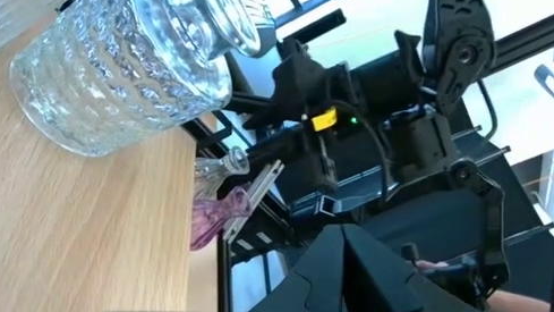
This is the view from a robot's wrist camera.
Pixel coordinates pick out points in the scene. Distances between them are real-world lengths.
Between the spot at pixel (163, 10) and the spot at pixel (282, 303), the distance is 137 mm.
From the lens, the spot at pixel (466, 217) is about 2256 mm away.
In the depth comparison of the spot at pixel (307, 154) and the spot at pixel (282, 303), the closer one is the spot at pixel (282, 303).
The spot at pixel (163, 10) has a depth from the camera of 156 mm.
The distance from the camera to the spot at pixel (209, 227) comes out to 414 mm.
